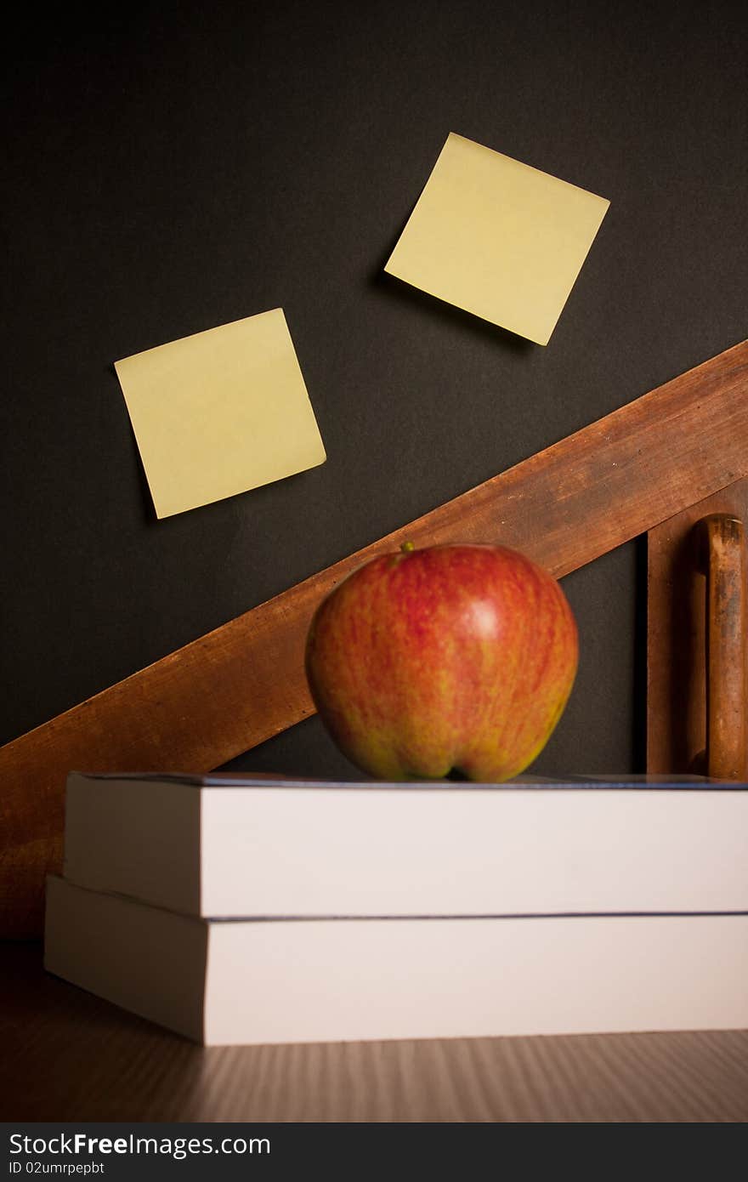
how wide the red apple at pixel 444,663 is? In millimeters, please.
roughly 85 millimeters
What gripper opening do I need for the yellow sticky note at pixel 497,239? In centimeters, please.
7.3 centimeters or so.
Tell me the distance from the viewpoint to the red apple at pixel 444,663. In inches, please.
The red apple at pixel 444,663 sits about 19.4 inches away.
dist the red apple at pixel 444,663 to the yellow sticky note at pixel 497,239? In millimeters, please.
Somewhere around 245 millimeters.
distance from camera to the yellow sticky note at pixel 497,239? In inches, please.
It's about 26.3 inches away.
